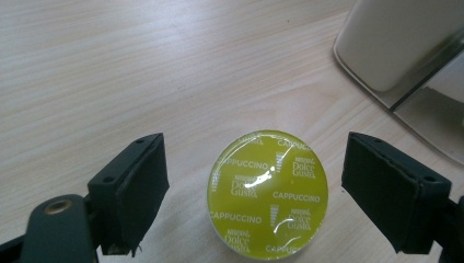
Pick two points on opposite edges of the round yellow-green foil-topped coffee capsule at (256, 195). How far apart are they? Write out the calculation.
Actual size ≈ 5.3 cm
Endpoints: (208, 195), (327, 195)
Size in the image = 327 - 208 = 119 px
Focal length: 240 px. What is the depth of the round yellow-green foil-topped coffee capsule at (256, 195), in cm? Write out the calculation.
Distance = focal length · actual size / size in the image = 240 · 5.3 / 119 = 10.7 cm
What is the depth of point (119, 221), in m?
0.06
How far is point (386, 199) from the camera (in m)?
0.07
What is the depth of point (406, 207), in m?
0.06
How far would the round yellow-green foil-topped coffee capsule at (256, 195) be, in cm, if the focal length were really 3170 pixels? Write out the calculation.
Distance = focal length · actual size / size in the image = 3170 · 5.3 / 119 = 141.2 cm
